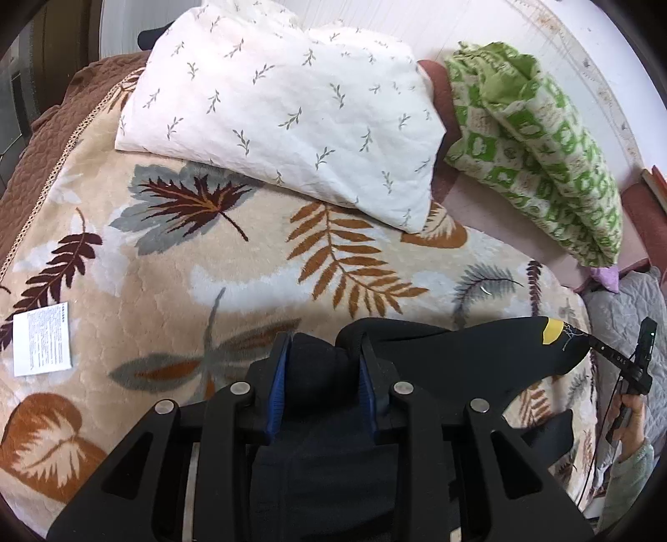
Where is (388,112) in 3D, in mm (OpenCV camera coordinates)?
(70, -165, 221)

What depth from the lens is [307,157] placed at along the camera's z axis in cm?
22.3

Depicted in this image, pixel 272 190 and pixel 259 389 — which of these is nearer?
pixel 259 389

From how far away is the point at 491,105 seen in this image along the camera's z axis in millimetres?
207

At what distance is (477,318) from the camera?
29.0 centimetres

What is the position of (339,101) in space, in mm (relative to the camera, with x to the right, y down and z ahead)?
(18, -163, 205)

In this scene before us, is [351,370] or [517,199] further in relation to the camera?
[517,199]

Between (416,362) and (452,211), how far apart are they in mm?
326

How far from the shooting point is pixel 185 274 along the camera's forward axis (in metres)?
0.198

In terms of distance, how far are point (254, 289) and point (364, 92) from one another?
21.8cm

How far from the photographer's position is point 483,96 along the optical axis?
0.713 ft

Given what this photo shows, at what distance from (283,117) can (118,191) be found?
0.640ft

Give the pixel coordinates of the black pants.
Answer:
[459,355]

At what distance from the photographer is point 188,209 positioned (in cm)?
22.8

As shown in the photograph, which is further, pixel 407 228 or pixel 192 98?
pixel 407 228

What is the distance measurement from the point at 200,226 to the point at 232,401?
197 millimetres

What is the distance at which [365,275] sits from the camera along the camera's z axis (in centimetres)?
26.1

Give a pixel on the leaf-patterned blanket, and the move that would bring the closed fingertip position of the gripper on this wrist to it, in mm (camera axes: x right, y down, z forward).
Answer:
(167, 271), offset (-132, -36, 63)

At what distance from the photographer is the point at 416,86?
26.3 centimetres
